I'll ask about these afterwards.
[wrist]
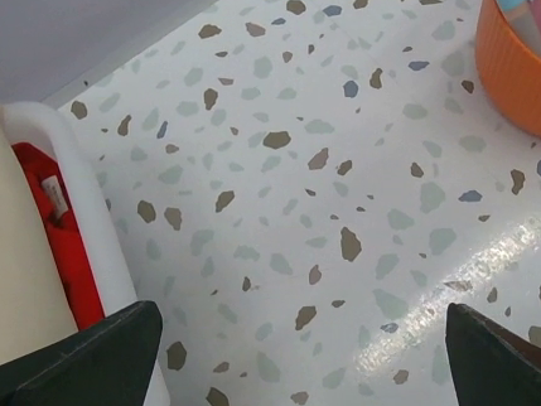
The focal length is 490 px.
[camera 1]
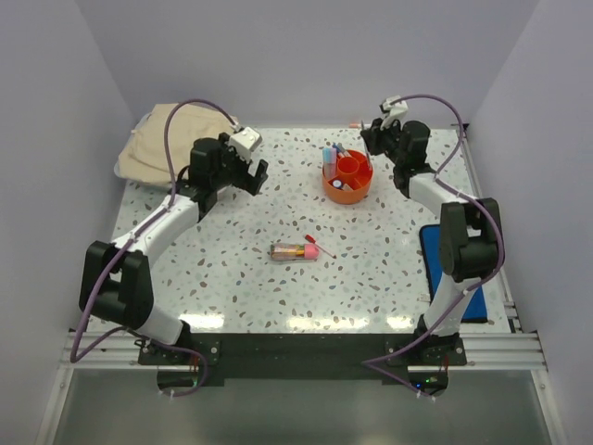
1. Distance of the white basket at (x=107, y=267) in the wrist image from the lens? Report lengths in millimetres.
255 millimetres
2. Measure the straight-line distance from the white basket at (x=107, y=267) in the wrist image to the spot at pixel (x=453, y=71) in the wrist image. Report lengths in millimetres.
288 millimetres
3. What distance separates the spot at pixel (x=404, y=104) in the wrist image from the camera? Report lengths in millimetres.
374 millimetres
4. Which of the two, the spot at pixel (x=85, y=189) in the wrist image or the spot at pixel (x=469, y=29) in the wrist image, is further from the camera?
the spot at pixel (x=469, y=29) in the wrist image
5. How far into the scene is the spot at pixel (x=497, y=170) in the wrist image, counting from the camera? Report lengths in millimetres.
337 millimetres
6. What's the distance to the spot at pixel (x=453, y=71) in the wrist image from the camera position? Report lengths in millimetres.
376 millimetres
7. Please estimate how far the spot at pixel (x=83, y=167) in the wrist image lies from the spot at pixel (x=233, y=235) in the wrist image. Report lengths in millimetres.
117 millimetres
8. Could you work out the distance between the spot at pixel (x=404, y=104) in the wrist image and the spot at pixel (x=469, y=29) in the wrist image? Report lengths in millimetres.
87 millimetres
